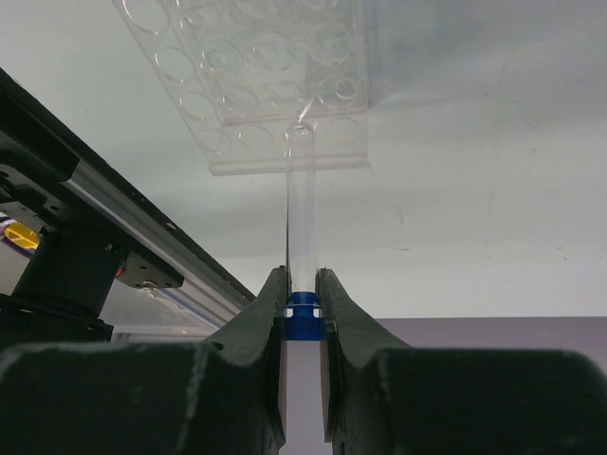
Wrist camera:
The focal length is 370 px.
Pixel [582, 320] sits 0.415 m from the camera.
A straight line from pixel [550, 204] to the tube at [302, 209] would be 0.173 m long.
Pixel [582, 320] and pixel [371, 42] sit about 0.428 m from each other.
